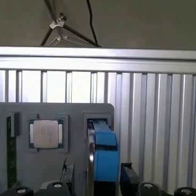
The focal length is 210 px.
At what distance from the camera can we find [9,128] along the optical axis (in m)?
0.293

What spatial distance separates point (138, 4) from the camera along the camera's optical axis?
1.165m

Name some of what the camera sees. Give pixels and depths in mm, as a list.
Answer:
- disk [105, 155]: 173 mm

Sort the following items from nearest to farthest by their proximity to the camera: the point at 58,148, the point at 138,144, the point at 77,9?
the point at 58,148, the point at 138,144, the point at 77,9

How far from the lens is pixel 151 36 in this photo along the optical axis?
1168 mm

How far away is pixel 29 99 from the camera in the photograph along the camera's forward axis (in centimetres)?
32.3

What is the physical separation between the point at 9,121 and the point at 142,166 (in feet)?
0.722

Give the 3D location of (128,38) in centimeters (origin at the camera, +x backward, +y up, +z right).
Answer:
(-115.8, 32.2, 16.2)

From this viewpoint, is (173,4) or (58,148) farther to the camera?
(173,4)

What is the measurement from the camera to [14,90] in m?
0.322

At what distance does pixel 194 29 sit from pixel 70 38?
2.242 feet

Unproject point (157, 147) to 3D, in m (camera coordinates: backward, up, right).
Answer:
(-0.338, -0.080, 0.095)

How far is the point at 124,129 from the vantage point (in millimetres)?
335

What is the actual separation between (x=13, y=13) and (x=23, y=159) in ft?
3.393

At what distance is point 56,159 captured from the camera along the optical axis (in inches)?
12.55

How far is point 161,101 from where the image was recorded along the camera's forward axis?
1.113 feet

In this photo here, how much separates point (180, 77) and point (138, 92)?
7.1 cm

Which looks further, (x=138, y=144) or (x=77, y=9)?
(x=77, y=9)
